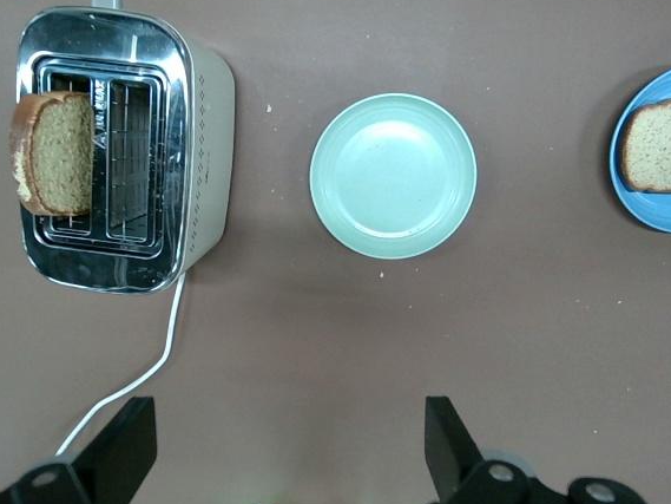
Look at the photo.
Q1. If the toaster gets towed away from the middle of the image, which side goes last, left or right?
A1. right

Q2. To push the toaster aside, should the gripper travel along the left or right part of the frame?
A2. left

